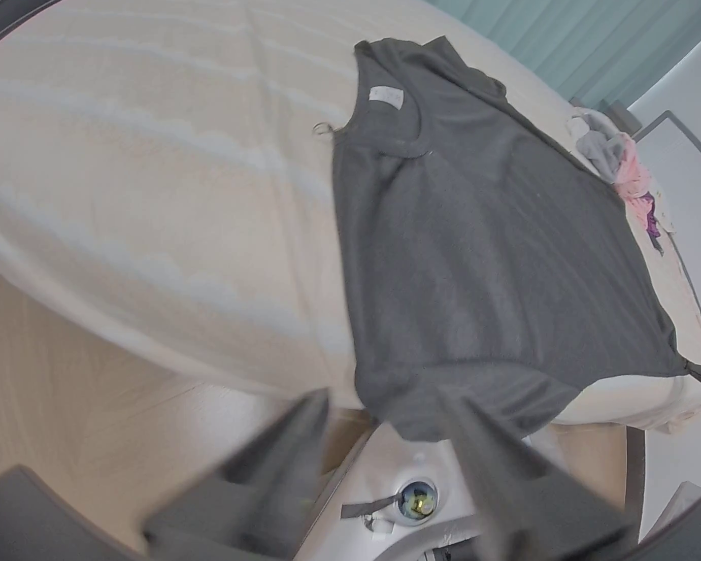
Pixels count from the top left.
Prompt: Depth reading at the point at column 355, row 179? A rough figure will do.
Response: 15 centimetres

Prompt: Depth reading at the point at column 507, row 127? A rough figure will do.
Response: 28 centimetres

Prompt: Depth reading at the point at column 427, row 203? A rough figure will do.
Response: 16 centimetres

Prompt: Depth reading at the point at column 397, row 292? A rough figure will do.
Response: 13 centimetres

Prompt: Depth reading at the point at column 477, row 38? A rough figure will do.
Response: 60 centimetres

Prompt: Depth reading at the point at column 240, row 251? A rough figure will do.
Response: 12 centimetres

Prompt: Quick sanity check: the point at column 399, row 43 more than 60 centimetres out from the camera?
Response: no

